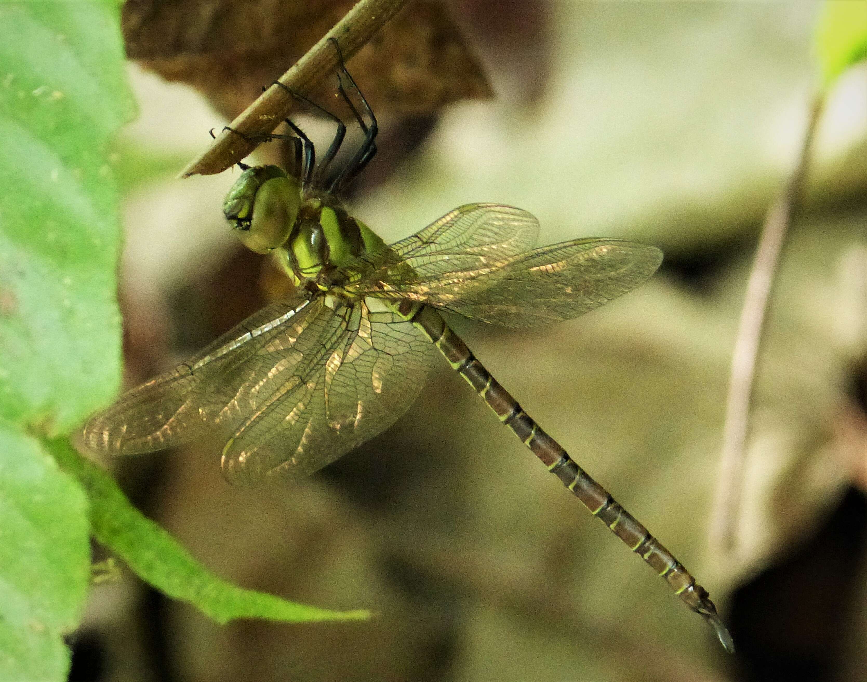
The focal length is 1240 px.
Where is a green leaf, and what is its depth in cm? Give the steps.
Position in the image: (173, 556)
Edge pixels: (51, 450), (358, 619)
Span in pixels = sqrt((358 - 51)**2 + (619 - 450)**2) = 350 px
True span ~ 3.2 cm
Depth = focal length * true span / span in pixels = 1240 * 3.2 / 350 = 11.3 cm
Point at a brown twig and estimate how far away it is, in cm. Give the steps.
Position in the image: (752, 349)
Edge pixels: (713, 550), (818, 96)
Span in pixels = sqrt((818 - 713)**2 + (550 - 96)**2) = 466 px
True span ~ 5.9 cm
Depth = focal length * true span / span in pixels = 1240 * 5.9 / 466 = 15.7 cm
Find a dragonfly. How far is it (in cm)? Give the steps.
Position in the image: (379, 330)
Edge pixels: (93, 417), (639, 282)
Span in pixels = sqrt((639 - 93)**2 + (417 - 282)**2) = 562 px
True span ~ 5.9 cm
Depth = focal length * true span / span in pixels = 1240 * 5.9 / 562 = 13.0 cm
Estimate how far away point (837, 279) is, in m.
0.177
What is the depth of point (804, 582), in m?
0.163
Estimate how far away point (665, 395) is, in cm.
17.6
